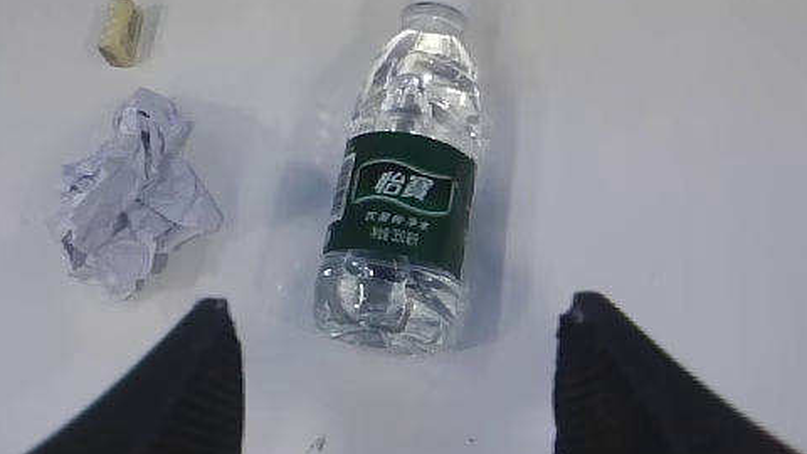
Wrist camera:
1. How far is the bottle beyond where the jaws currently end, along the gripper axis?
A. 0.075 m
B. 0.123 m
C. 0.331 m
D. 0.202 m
D
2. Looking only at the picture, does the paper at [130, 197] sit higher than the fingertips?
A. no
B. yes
B
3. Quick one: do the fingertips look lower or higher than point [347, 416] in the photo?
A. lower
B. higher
B
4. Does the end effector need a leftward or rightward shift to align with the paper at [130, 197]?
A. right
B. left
B
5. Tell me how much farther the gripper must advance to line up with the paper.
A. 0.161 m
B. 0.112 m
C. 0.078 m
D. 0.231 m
D
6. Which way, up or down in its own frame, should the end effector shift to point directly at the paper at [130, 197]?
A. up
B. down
B
